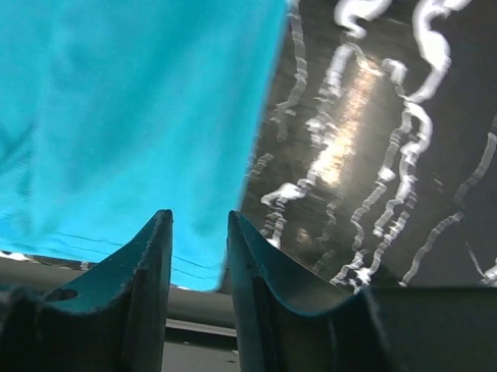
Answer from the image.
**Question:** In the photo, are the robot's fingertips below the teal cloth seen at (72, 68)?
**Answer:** yes

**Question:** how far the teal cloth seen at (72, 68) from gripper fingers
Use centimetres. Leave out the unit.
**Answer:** 8.5

